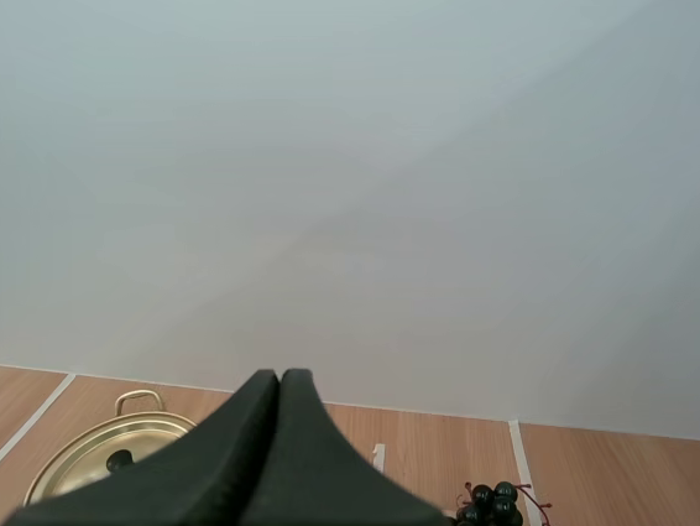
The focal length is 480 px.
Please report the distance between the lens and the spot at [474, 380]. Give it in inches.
Roughly 23.1 inches from the viewpoint.
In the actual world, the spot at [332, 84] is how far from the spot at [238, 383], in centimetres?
Around 40.7 centimetres.
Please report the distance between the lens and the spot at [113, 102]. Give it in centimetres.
Around 47.0 centimetres.
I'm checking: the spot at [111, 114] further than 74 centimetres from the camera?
No
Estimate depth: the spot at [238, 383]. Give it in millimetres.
641 millimetres, roughly.
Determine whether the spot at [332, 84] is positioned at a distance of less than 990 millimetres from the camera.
Yes
